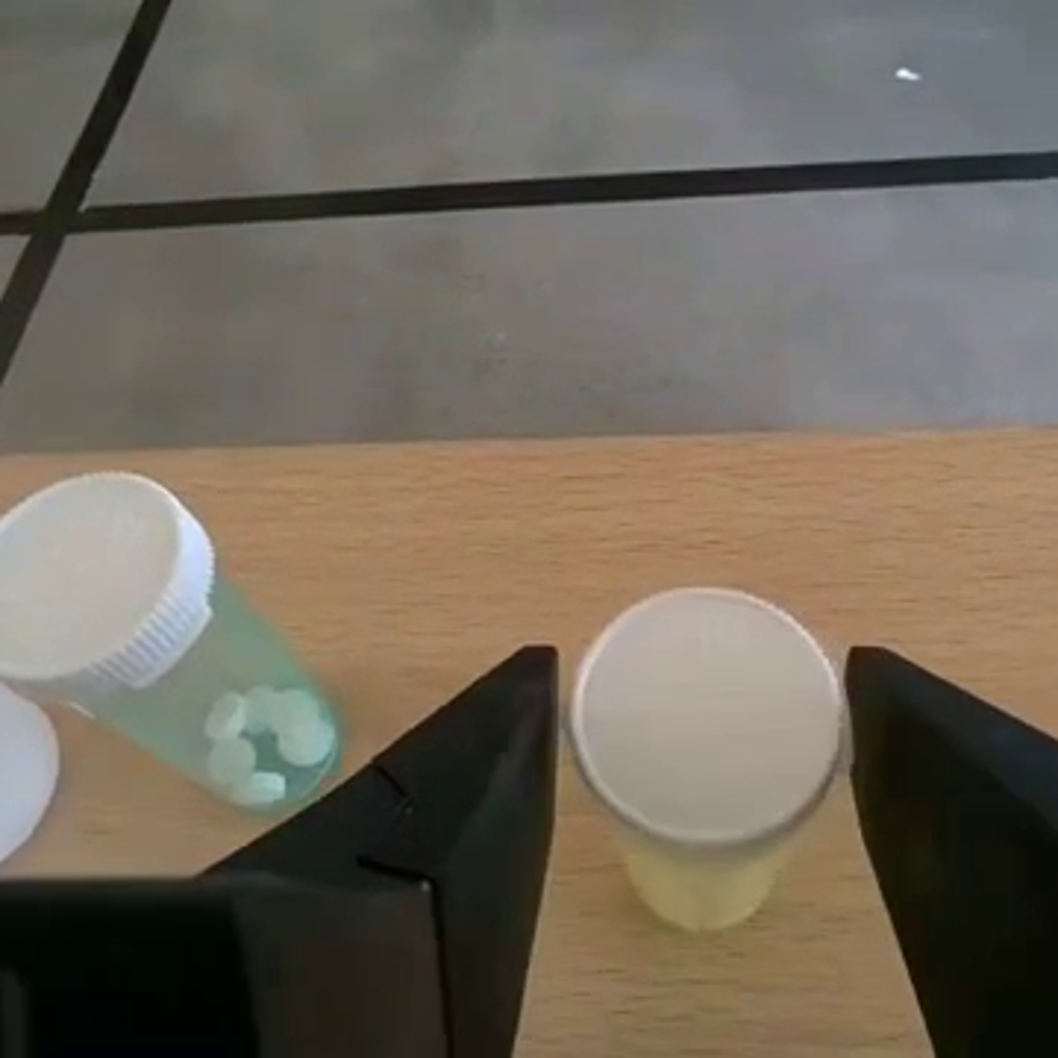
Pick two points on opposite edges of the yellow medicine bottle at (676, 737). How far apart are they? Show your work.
Physical size ≈ 2.7 cm
Opposite edges: (577, 677), (810, 818)
Size in the image = √((810 - 577)² + (818 - 677)²) = 272 px
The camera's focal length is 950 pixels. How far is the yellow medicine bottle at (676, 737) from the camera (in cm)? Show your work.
Distance = focal length × physical size / size in the image = 950 × 2.7 / 272 = 9.4 cm
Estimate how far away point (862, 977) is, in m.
0.134
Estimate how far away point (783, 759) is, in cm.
9.2
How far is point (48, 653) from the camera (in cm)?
10.0
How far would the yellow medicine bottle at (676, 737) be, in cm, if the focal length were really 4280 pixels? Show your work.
Distance = focal length × physical size / size in the image = 4280 × 2.7 / 272 = 42.5 cm
